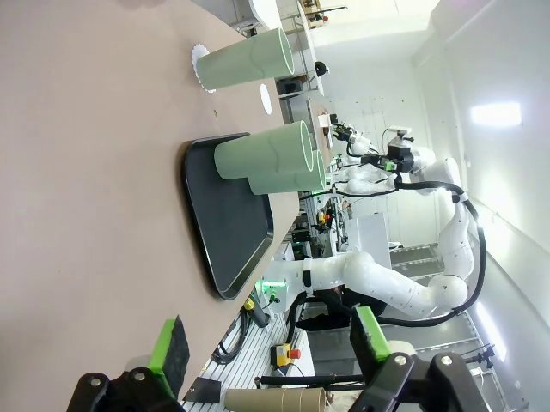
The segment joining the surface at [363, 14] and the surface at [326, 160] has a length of 11.0 ft.
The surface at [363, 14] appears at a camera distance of 13.9 ft.
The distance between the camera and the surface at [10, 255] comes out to 0.6 ft.
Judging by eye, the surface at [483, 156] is 9.5 ft from the camera.
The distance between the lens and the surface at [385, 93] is 16.2 ft.
